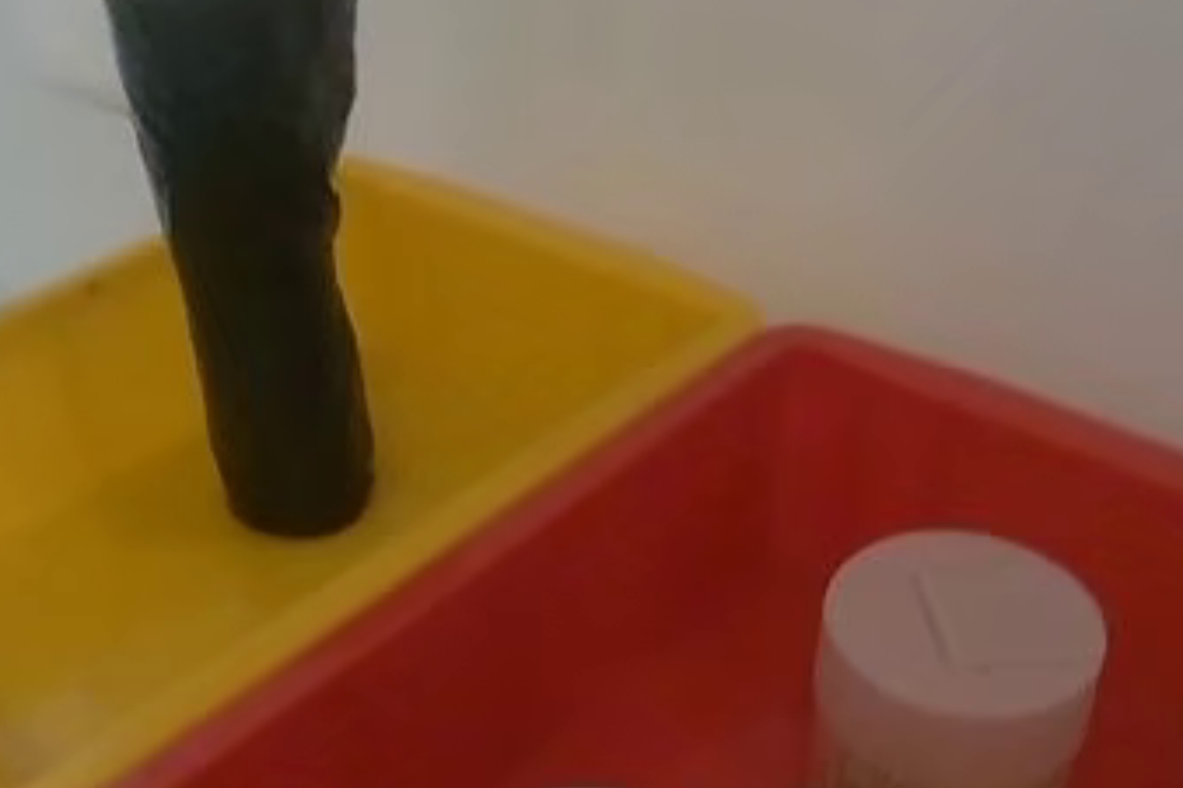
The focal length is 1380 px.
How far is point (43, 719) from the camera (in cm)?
38.2
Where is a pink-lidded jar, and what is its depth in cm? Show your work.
Location: (964, 649)
Opposite edges: (818, 685), (1067, 768)
Span in pixels = sqrt((1067 - 818)^2 + (768 - 685)^2) = 262 px
Real span: about 4.9 cm
Depth = focal length * real span / span in pixels = 1380 * 4.9 / 262 = 25.8 cm
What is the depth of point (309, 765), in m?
0.290
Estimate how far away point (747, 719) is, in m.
0.358
